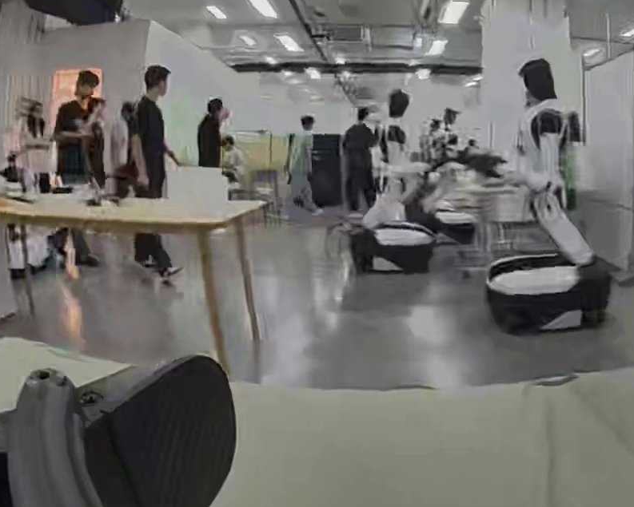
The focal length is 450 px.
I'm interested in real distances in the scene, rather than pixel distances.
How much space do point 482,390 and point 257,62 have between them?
8.516 m

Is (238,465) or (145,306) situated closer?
(238,465)

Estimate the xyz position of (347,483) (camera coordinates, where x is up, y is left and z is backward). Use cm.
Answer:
(-38.5, -2.2, -72.4)

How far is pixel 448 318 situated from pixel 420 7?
7.331 meters

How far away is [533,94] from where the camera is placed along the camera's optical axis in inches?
85.81

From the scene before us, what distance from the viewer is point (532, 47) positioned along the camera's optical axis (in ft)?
16.203

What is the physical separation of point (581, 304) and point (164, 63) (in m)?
7.084

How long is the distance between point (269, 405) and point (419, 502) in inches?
17.27

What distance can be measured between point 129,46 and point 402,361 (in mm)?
6494

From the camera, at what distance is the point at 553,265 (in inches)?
91.88

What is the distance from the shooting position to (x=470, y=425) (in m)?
0.843

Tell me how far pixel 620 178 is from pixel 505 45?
3.107 m

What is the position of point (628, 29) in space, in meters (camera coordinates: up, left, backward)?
(4.389, -5.981, -6.621)

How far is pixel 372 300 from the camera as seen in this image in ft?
10.664

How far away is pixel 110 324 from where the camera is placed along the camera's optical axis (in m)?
2.918

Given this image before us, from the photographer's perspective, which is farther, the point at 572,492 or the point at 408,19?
the point at 408,19

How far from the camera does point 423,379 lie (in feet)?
6.664

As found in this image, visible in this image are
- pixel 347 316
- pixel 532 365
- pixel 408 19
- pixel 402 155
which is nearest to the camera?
pixel 532 365

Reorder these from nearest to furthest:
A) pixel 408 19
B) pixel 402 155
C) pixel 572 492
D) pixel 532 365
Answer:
pixel 572 492 < pixel 532 365 < pixel 402 155 < pixel 408 19

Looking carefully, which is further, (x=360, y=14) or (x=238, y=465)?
(x=360, y=14)

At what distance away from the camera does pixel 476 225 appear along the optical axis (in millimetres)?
4634

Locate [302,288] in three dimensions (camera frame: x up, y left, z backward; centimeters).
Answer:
(-27.6, 12.0, -366.2)

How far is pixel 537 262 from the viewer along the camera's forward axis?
7.934ft
